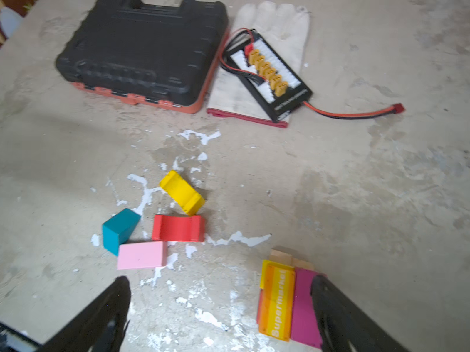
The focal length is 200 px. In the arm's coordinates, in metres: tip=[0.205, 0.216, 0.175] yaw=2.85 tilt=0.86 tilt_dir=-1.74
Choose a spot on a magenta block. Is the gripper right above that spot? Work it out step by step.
Magenta block: pixel (304, 331)
Where the gripper would land: (237, 271)
Offset right in the image: about 0.063 m
Offset up in the image: about -0.046 m
Image right, in the arm's axes = (cos(yaw), sin(yaw)) = (cos(2.85), sin(2.85)) = (-0.958, 0.287)
Image up, in the arm's axes = (-sin(yaw), cos(yaw)) = (-0.287, -0.958)
Move = offset right * image right + offset up * image up = 0.063 * (-0.958, 0.287) + (-0.046) * (-0.287, -0.958) = (-0.047, 0.062) m
New position = tip + move = (0.205, 0.216) + (-0.047, 0.062) = (0.158, 0.278) m
Length of the move = sqrt((-0.047)^2 + 0.062^2) = 0.078 m
Lined up (within 0.02 m)? 0.078 >= 0.02, so no
